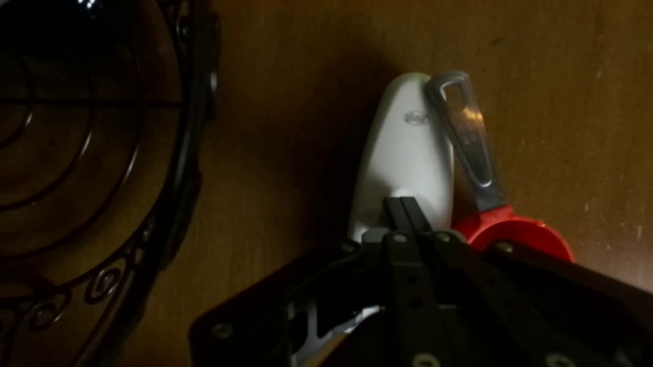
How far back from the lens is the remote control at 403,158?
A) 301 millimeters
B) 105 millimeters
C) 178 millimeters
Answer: C) 178 millimeters
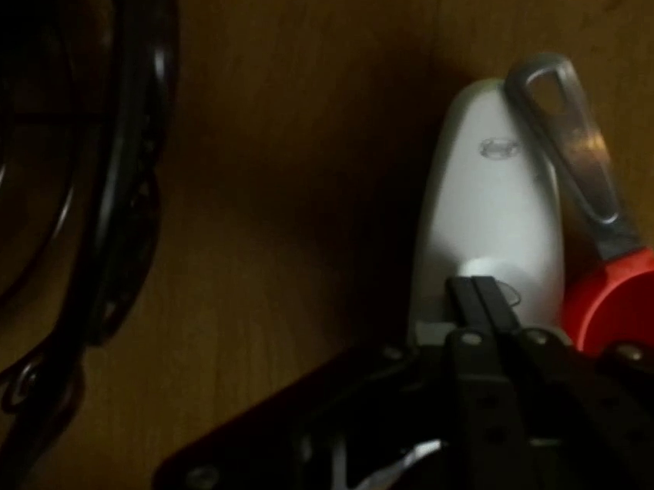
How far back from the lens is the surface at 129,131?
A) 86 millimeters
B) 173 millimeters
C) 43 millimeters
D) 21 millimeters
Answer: A) 86 millimeters
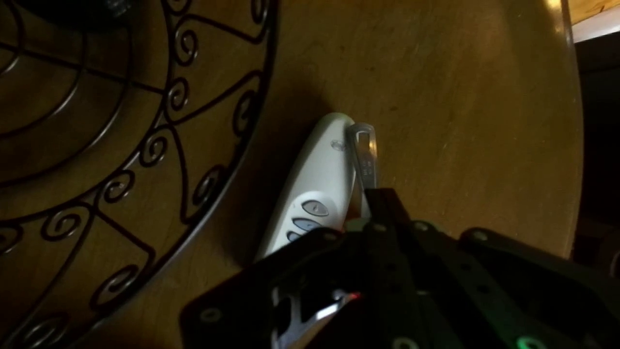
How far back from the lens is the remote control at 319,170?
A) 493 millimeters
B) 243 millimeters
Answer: B) 243 millimeters
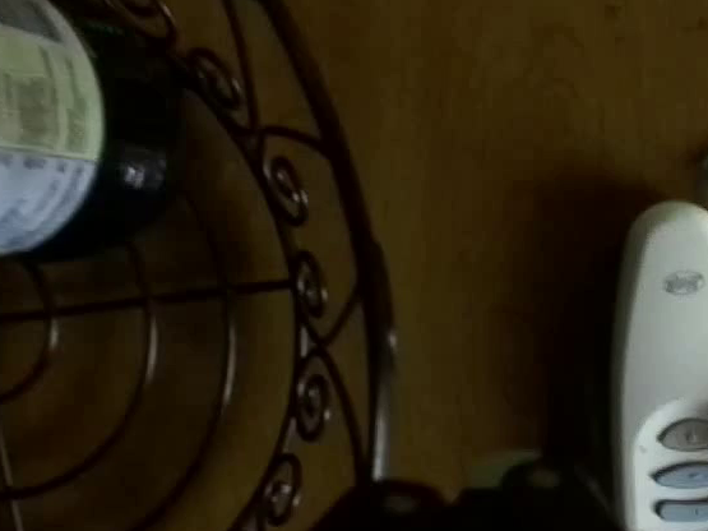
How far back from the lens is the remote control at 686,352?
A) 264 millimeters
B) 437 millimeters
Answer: A) 264 millimeters
